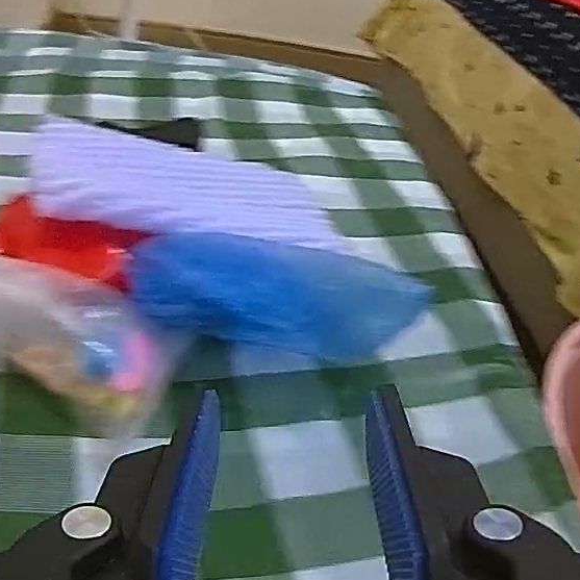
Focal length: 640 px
What's the physical length of the blue plastic bag at (332,307)?
Options: 10.4 centimeters | 2.8 centimeters | 5.4 centimeters
Answer:
10.4 centimeters
narrower than 1 centimeter, the blue plastic bag at (332,307)?
Options: No | Yes
Answer:
No
From the camera, how far is the blue plastic bag at (332,307)?
Options: 11.1 centimeters | 5.4 centimeters | 22.8 centimeters | 46.7 centimeters
Answer:
22.8 centimeters
